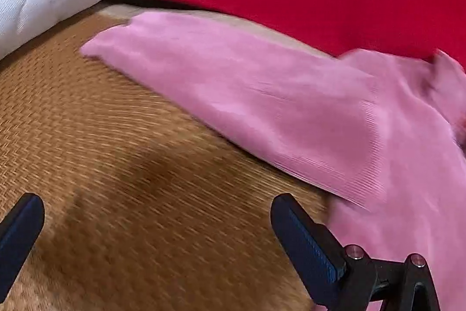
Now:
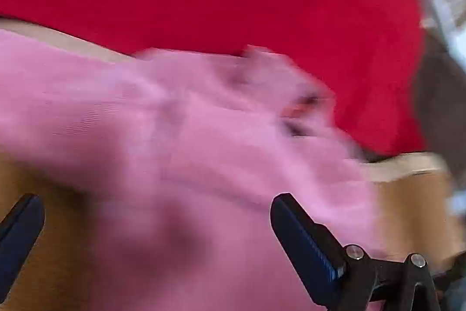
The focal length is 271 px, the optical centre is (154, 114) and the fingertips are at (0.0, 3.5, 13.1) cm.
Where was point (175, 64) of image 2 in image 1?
[378, 66]
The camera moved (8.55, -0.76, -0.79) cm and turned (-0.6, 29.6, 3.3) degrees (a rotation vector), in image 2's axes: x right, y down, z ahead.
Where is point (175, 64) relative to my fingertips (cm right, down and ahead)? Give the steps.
Match in image 1: (378, 66)
Lens distortion: too large to triangulate
Estimated depth ≈ 35.5 cm
Right of the camera ≈ 2.7 cm
Down from the camera ≈ -6.7 cm
Offset = (right, down, depth) - fingertips = (2.7, -6.7, 35.5) - (0.0, 3.5, 13.1) = (2.7, -10.2, 22.4) cm
Between the fingers? no
